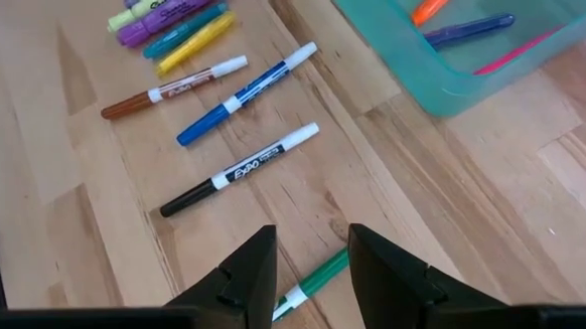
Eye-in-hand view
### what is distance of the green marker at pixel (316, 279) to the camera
about 21.6 centimetres

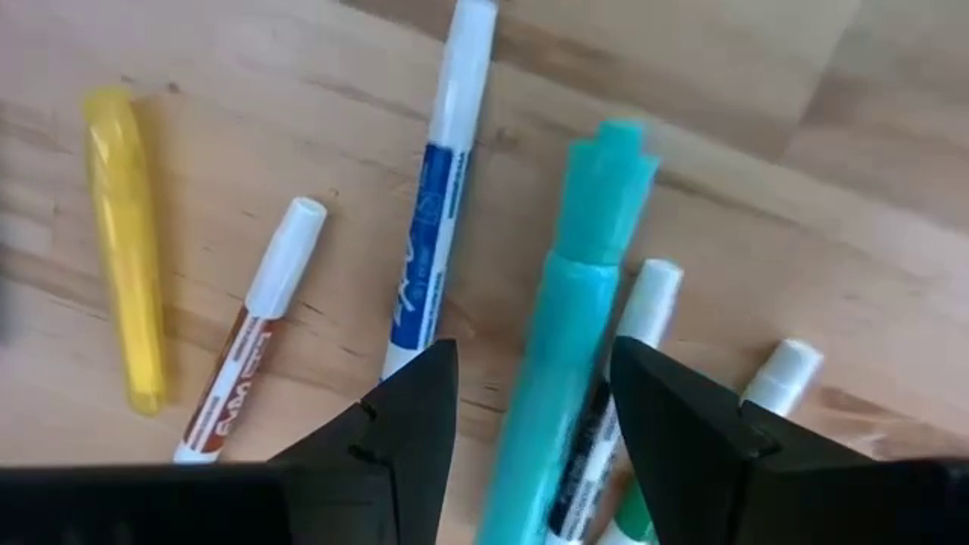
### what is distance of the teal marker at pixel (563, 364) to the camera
about 11.0 centimetres

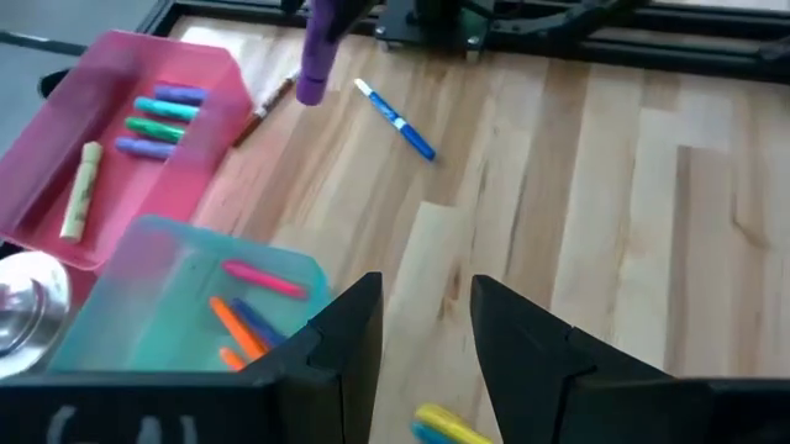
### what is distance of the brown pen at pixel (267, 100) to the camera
about 45.5 centimetres

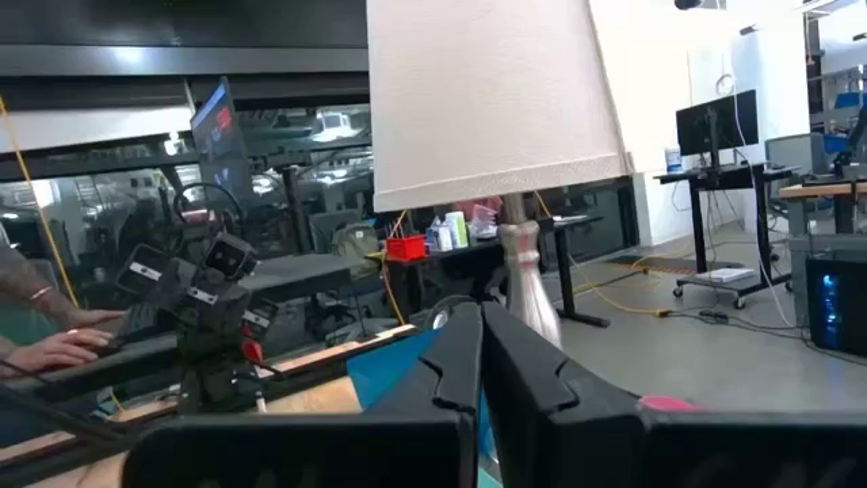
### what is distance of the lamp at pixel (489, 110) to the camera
about 29.6 centimetres

